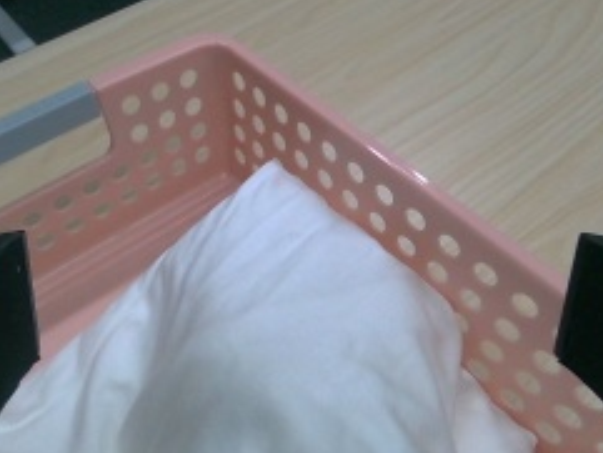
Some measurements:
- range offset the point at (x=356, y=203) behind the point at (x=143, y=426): 0.052 meters
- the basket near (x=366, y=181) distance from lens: 0.210 meters
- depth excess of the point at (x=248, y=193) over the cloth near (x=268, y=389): 0.054 meters
